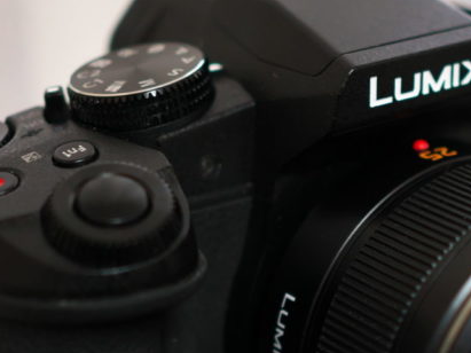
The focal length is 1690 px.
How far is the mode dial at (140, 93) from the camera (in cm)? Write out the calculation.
Edges: (68, 104), (210, 72)
Actual size ≈ 2.4 cm
Size in pixels = sqrt((210 - 68)^2 + (104 - 72)^2) = 146 px
Distance from the camera = focal length * actual size / size in pixels = 1690 * 2.4 / 146 = 27.8 cm
